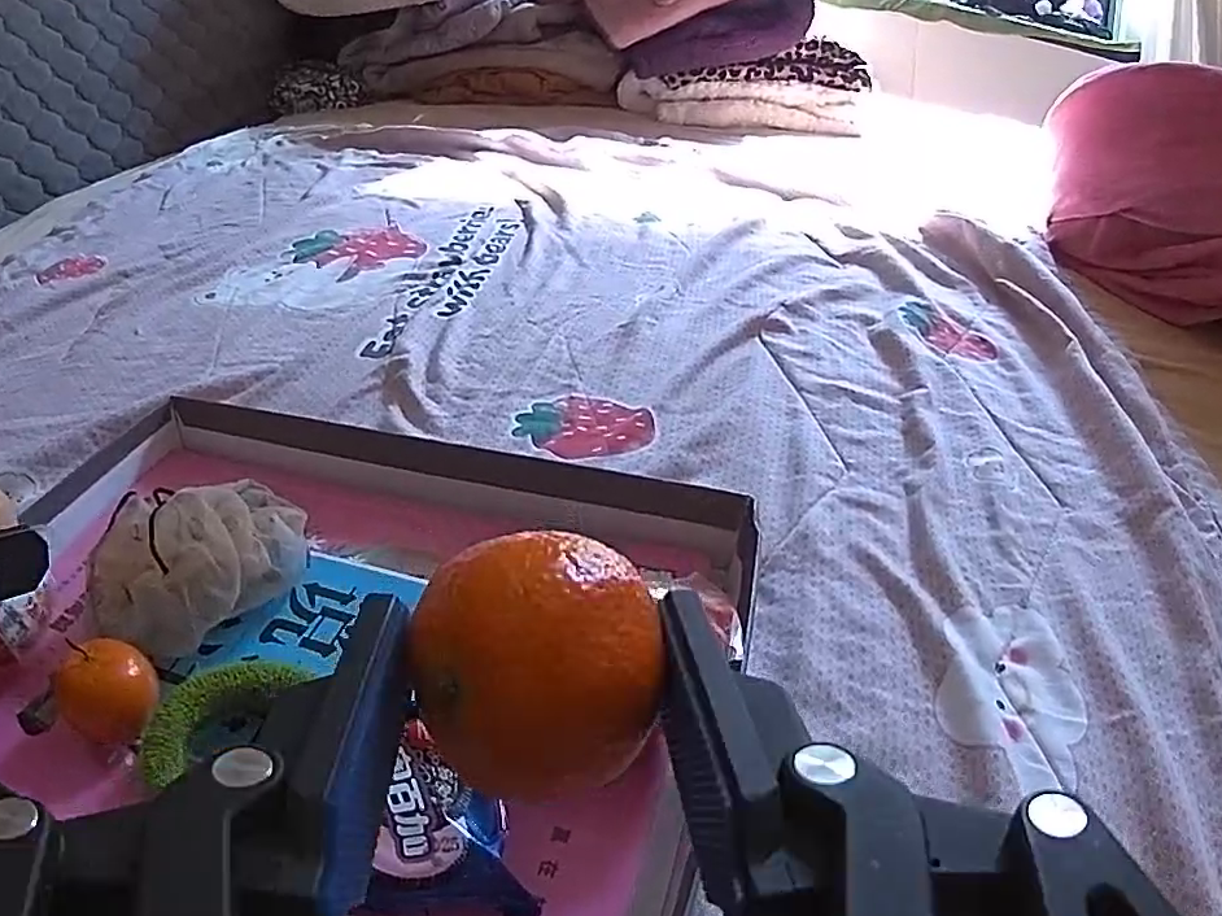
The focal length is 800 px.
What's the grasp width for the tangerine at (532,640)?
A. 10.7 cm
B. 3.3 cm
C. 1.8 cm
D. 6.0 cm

B

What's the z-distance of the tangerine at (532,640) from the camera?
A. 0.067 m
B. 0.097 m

B

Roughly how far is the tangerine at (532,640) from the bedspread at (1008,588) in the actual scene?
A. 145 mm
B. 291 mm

B

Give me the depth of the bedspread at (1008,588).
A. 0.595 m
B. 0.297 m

B

